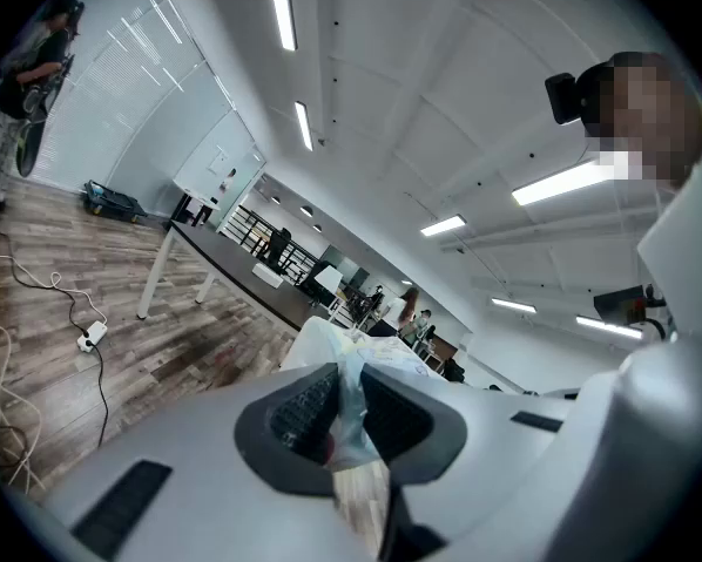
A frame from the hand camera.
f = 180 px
nearer the camera? the spot at <450, 166> or the spot at <323, 183>
Answer in a sentence.
=> Between the spot at <323, 183> and the spot at <450, 166>, the nearer to the camera turns out to be the spot at <450, 166>.
depth from camera for the spot at <236, 162>
Answer in a sentence.
=> The spot at <236, 162> appears at a camera distance of 302 centimetres.
Tell me how far into the scene the spot at <373, 196> sits, measured from the camera. Answer in a sentence.
=> From the lens, the spot at <373, 196> is about 446 centimetres away.
Which is nearer to the camera, would you say: the spot at <264, 372> or the spot at <221, 162>? Answer in a sentence.
=> Between the spot at <264, 372> and the spot at <221, 162>, the one more in the foreground is the spot at <264, 372>.
What's the camera's distance to the spot at <439, 144>? Answer in a sentence.
=> The camera is separated from the spot at <439, 144> by 232 centimetres.
How far is the spot at <236, 162> located from the spot at <323, 183>? Answer in a sentence.
=> From the spot at <236, 162> to the spot at <323, 183> it is 220 centimetres.
